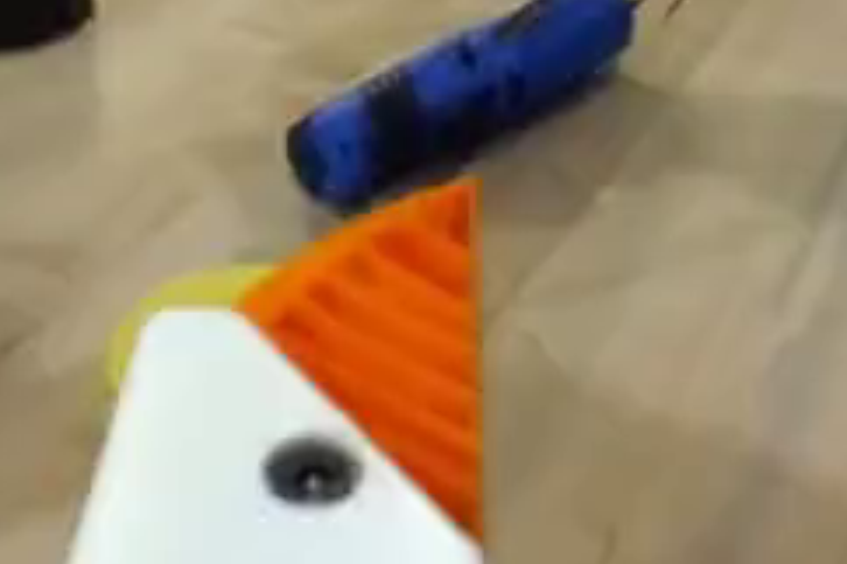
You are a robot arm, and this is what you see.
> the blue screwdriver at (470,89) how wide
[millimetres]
It's about 48 millimetres across.
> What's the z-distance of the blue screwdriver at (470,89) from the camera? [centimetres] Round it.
About 55 centimetres.
